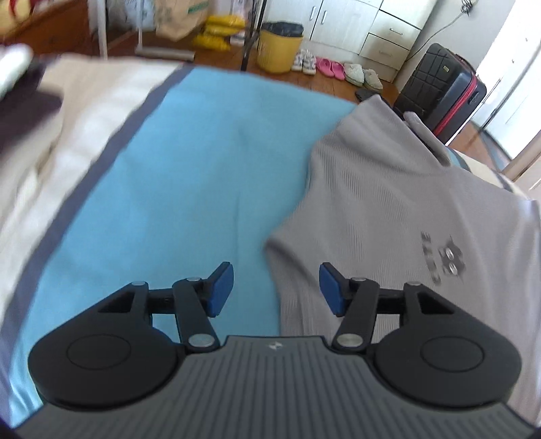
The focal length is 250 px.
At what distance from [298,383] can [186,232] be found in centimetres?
17.3

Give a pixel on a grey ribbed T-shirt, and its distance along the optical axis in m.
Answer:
[399, 209], 0.261 m

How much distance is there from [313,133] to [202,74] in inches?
7.45

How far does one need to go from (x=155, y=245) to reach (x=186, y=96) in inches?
8.15

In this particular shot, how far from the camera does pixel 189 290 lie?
90mm

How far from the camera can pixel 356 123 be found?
31.1 cm

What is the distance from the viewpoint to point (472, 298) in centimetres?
21.5

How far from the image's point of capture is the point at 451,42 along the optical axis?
89.3 cm

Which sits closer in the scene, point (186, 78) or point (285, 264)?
point (285, 264)

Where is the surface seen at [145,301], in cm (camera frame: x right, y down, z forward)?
(-4.7, 3.2, 7.8)

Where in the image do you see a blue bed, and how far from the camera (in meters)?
(189, 162), 0.237 meters

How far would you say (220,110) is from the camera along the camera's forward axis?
0.288 m

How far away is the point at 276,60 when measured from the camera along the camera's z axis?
108.3cm

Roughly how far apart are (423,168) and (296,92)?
216 mm

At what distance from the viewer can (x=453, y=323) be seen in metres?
0.058

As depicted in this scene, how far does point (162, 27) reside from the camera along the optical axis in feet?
2.896

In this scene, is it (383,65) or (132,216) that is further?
(383,65)

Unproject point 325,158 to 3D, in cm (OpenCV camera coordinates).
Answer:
(5.6, -5.9, 27.5)

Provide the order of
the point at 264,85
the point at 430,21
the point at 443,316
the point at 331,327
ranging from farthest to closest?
1. the point at 430,21
2. the point at 264,85
3. the point at 331,327
4. the point at 443,316
